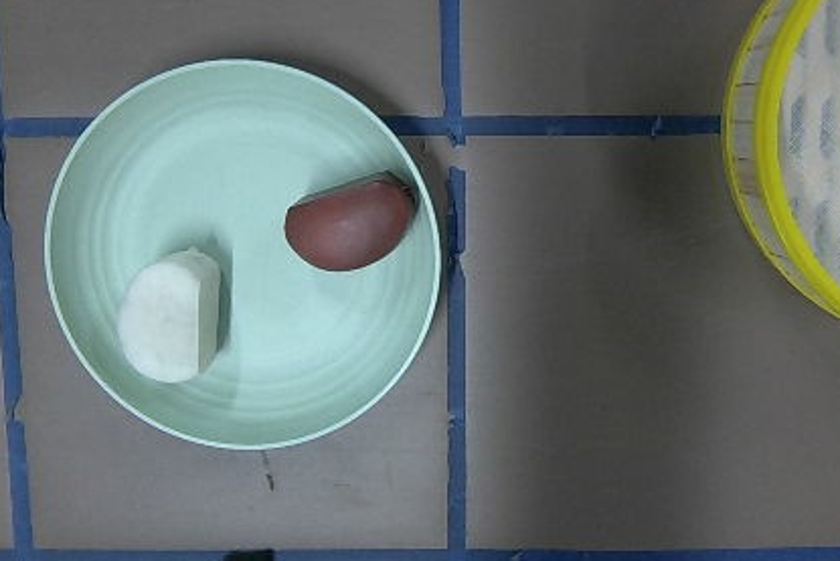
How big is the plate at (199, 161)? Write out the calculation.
True span ≈ 19.6 cm
Opposite edges: (102, 114), (381, 393)
Span in pixels = √((381 − 102)² + (393 − 114)²) = 395 px
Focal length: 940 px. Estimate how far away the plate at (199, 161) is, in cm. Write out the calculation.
Depth = focal length × true span / span in pixels = 940 × 19.6 / 395 = 46.6 cm
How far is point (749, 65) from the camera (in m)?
0.45
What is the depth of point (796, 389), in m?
0.51
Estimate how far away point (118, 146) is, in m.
0.47
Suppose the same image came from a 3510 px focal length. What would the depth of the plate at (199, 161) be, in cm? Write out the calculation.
Depth = focal length × true span / span in pixels = 3510 × 19.6 / 395 = 174.2 cm
